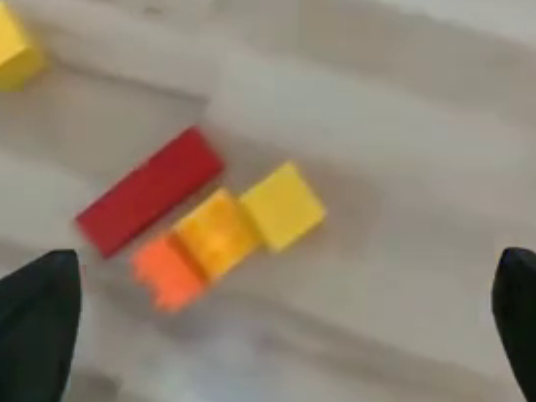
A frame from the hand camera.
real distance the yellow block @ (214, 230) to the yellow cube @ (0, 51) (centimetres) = 13.4
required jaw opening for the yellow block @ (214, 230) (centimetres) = 2.9
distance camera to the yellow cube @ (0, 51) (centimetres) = 30.5
